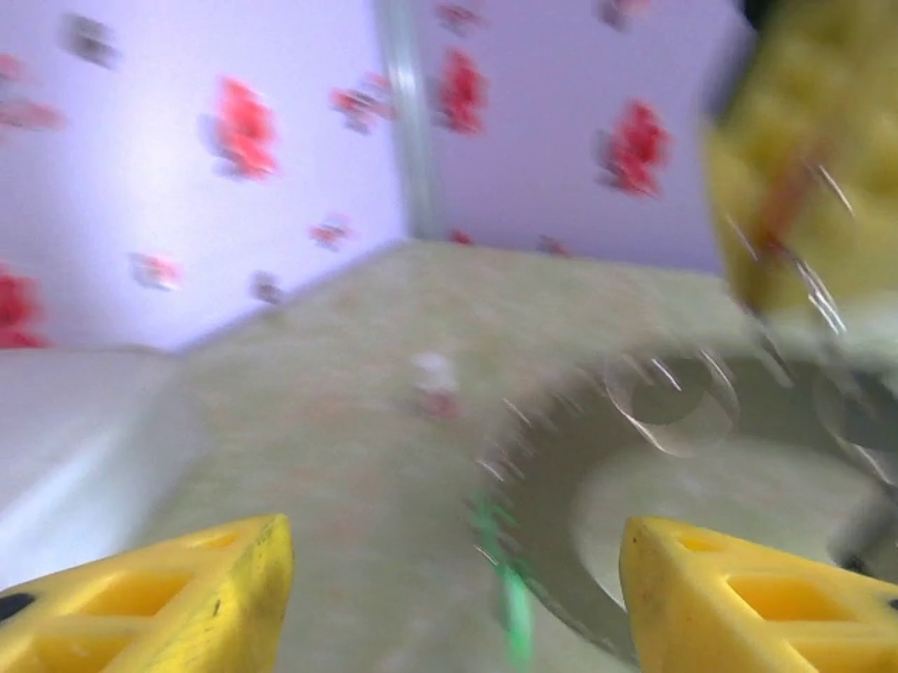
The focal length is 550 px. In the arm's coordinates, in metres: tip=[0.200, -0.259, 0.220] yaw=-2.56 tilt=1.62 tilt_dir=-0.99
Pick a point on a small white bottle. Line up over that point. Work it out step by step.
Small white bottle: at (438, 384)
Where the gripper would land: below the picture
Offset right in the picture ≈ -0.036 m
Offset up in the picture ≈ 0.315 m
Picture right, in the arm's axes = (cos(yaw), sin(yaw)) = (cos(-2.56), sin(-2.56)) = (-0.836, -0.549)
Picture up, in the arm's axes = (-sin(yaw), cos(yaw)) = (0.549, -0.836)
Move = offset right × picture right + offset up × picture up = -0.036 × (-0.836, -0.549) + 0.315 × (0.549, -0.836) = (0.203, -0.244) m
New position = tip + move = (0.200, -0.259) + (0.203, -0.244) = (0.403, -0.503) m
Distance to move = √(0.203² + (-0.244)²) = 0.317 m
Lined up to begin with (within 0.02 m)? 0.317 ≥ 0.02, so no
